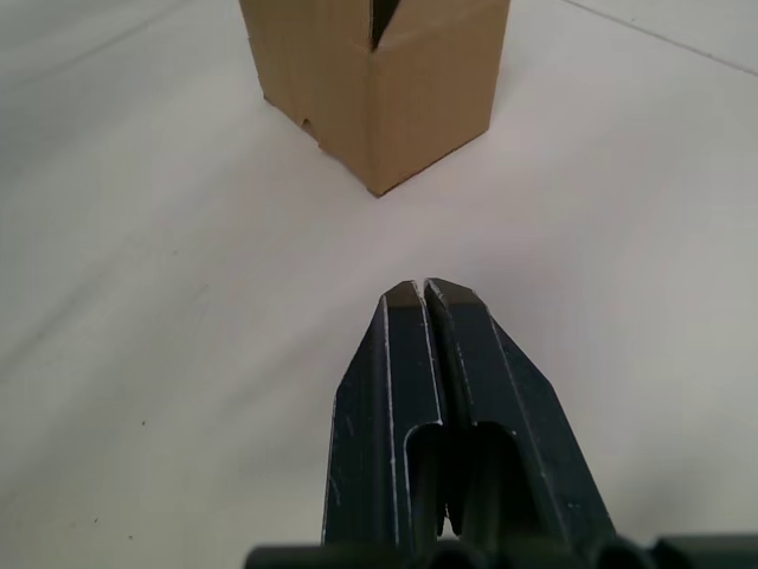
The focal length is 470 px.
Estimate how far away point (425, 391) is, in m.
0.063
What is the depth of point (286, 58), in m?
0.194
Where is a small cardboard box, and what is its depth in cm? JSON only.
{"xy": [387, 82], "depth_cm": 15.7}
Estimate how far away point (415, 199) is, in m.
0.193
